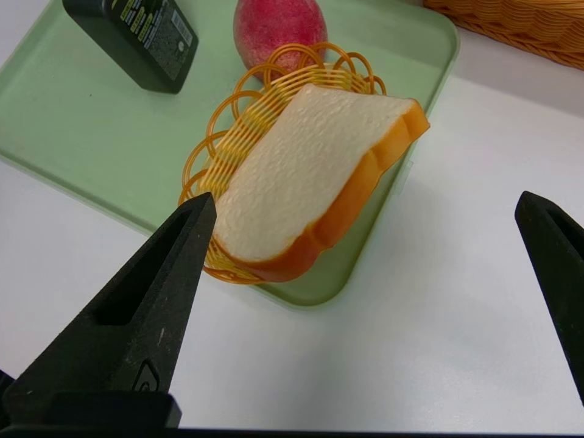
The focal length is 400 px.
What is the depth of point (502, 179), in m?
0.30
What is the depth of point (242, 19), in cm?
28.6
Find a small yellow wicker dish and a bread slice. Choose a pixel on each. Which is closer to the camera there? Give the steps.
Small yellow wicker dish: pixel (228, 144), depth ≈ 28.1 cm
Bread slice: pixel (304, 181), depth ≈ 23.2 cm
Depths: 23.2 < 28.1
Answer: bread slice
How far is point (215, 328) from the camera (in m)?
0.29
